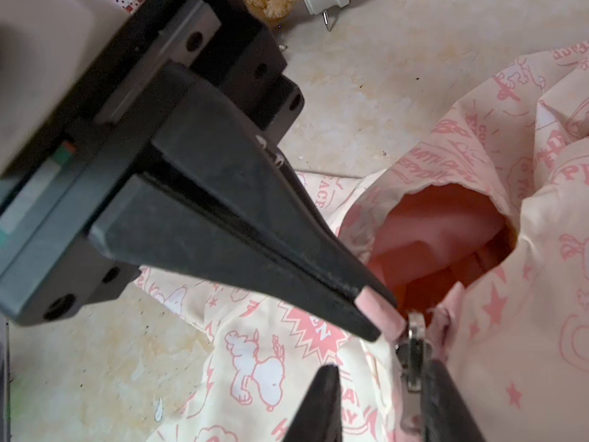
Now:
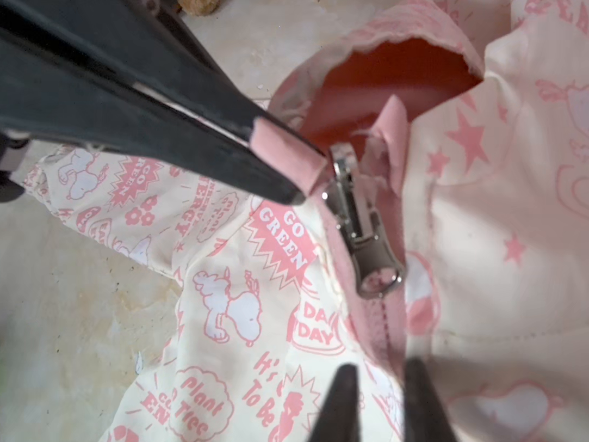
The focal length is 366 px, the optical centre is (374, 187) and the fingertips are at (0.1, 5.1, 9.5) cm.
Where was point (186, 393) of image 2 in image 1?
out of view
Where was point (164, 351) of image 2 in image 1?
[188, 404]
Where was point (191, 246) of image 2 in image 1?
[224, 303]
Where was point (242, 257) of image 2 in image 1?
[271, 321]
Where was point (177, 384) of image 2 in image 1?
[201, 441]
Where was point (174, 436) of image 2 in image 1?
out of view
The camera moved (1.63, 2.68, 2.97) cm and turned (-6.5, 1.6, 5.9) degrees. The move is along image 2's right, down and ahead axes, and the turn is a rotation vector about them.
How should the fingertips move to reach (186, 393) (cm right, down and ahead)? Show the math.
Same point in image 1: out of view, so can't triangulate
Depth: about 23.6 cm
Right of the camera: about -12.2 cm
Down from the camera: about 12.5 cm
Offset = (right, down, depth) - fingertips = (-12.2, 12.5, 23.6) - (0.1, 5.1, 9.5) = (-12.3, 7.4, 14.1) cm
Between the fingers? no
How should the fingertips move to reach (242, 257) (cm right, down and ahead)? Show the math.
Same point in image 1: (271, 321)
Lens distortion: small
With the camera's turn undone = (271, 321) rotated by (6.5, -1.6, -5.9) degrees = (276, 286)
Parallax in x = 276 - 242 = 34 px
Pixels from centre = 276 - 374 = -98 px
Depth = (focal length * move right - pixels from centre * move ahead) / parallax = (366 * 1.63 - (-98) * 2.97) / 34 = (596.58 - (-291.06)) / 34 = 887.64 / 34 = 26.1 cm
Right of the camera: about -9.5 cm
Down from the camera: about 4.7 cm
Offset = (right, down, depth) - fingertips = (-9.5, 4.7, 26.1) - (0.1, 5.1, 9.5) = (-9.6, -0.4, 16.6) cm
Between the fingers? no
